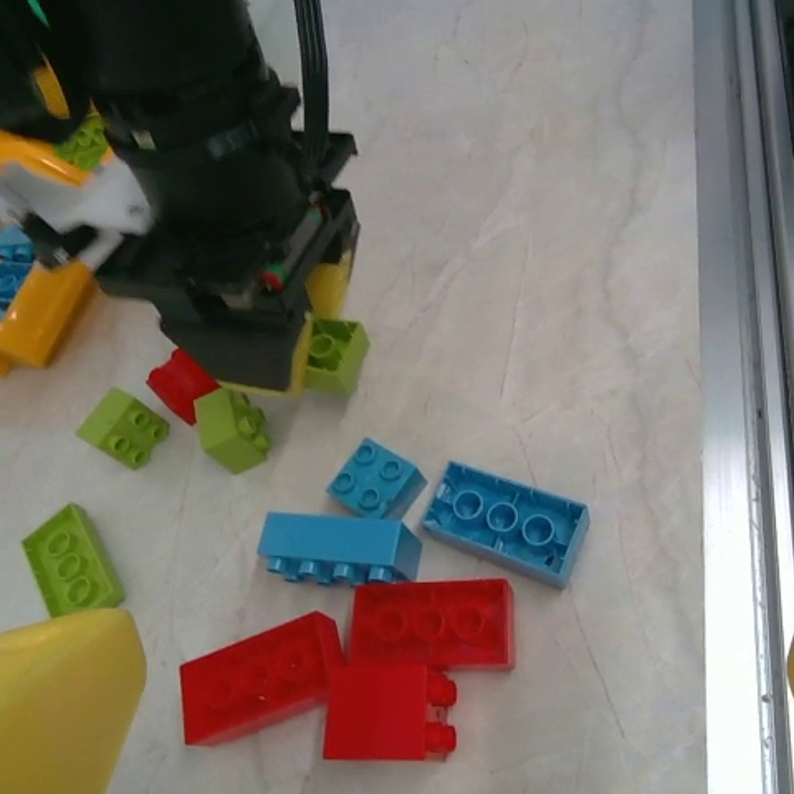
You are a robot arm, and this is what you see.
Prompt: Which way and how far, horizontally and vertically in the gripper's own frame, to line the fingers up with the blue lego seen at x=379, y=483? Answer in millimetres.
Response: 37 left; 90 down

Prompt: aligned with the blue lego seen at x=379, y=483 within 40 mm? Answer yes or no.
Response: no

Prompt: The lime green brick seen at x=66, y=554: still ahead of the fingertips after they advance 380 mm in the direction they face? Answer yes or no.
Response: no

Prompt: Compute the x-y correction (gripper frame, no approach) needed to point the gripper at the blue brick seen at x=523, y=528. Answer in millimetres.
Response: 25 right; 90 down

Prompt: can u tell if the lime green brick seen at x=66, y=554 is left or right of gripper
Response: left

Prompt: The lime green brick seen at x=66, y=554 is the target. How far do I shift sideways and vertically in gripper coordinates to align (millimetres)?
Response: 199 left; 141 down

